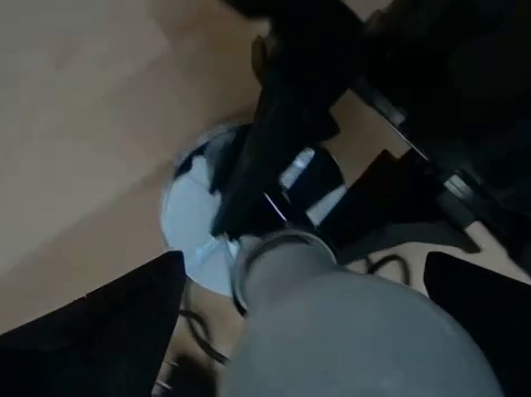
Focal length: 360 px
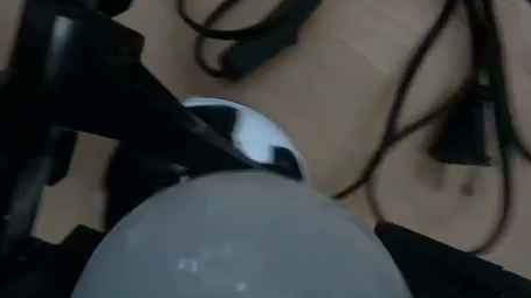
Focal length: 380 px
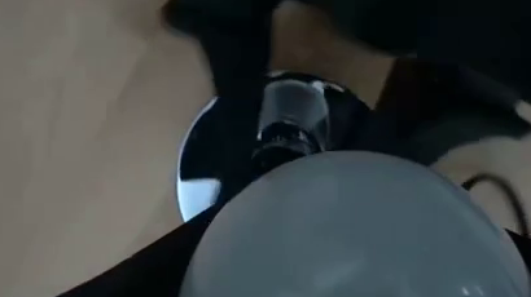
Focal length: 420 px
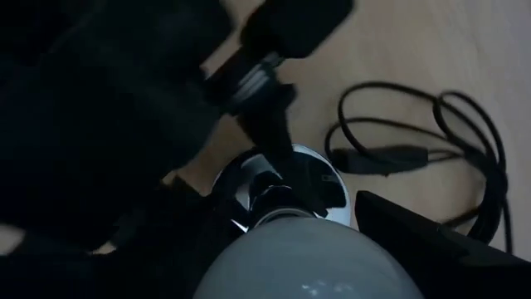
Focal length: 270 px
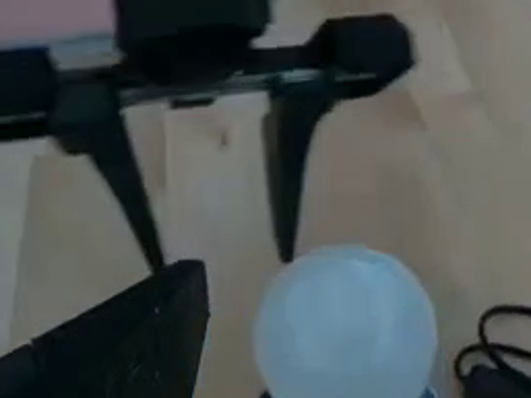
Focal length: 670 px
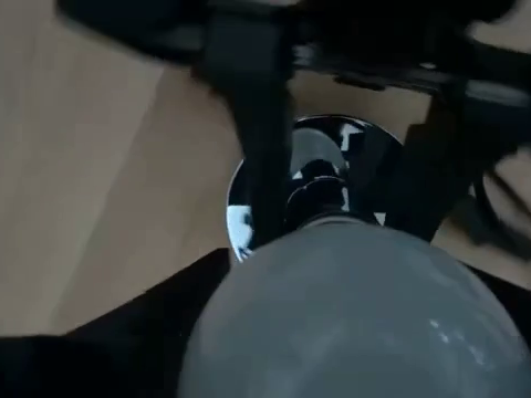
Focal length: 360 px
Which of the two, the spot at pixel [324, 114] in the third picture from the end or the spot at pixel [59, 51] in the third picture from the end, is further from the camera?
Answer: the spot at pixel [324, 114] in the third picture from the end
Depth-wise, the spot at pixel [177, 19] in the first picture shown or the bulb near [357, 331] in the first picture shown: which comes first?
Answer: the bulb near [357, 331] in the first picture shown
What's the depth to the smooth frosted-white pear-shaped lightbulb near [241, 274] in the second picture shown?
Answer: 6.3 cm
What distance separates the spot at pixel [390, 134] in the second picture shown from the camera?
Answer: 19.8 cm
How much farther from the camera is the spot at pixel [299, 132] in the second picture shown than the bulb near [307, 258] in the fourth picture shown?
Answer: 14.2 cm
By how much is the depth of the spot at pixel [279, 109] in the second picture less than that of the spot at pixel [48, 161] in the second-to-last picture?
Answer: 24.7 cm
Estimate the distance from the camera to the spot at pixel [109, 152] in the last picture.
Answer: 19.3 cm
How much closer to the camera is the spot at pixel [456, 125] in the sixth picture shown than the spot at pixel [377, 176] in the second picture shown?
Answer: 10.2 cm
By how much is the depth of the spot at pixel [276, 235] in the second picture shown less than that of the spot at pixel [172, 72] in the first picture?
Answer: 10.7 cm
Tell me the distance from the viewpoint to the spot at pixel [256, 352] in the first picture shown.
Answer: 6.3 cm
